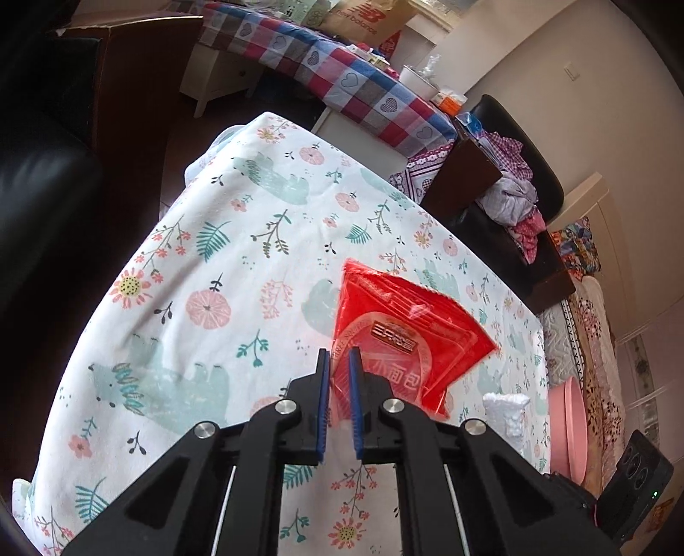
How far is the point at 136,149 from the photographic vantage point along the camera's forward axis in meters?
0.304

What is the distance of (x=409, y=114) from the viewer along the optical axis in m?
0.687

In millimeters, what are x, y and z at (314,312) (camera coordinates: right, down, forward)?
(-15, 13, 156)

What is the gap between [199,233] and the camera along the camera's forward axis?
0.429 feet

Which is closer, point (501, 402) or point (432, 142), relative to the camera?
point (501, 402)

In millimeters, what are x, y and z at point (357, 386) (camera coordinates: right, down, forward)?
(6, 33, 88)

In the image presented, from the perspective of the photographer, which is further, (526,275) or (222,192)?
(526,275)

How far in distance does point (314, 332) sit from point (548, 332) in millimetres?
1336

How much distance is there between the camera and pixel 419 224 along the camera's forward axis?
26.4 centimetres

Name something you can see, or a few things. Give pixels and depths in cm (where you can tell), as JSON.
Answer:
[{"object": "pink bin", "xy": [569, 428]}, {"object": "red plastic snack wrapper", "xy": [402, 334], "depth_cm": 13.0}, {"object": "floral tablecloth", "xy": [205, 265], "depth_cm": 12.8}]

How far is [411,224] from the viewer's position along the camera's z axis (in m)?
0.259

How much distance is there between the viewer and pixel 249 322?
0.427ft

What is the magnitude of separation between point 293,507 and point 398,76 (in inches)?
45.67

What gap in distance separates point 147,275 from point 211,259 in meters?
0.038

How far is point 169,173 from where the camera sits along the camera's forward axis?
0.676m

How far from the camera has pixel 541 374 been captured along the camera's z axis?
0.311 meters

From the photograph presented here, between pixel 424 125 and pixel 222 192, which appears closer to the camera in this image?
pixel 222 192

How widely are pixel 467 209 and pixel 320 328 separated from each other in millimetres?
899
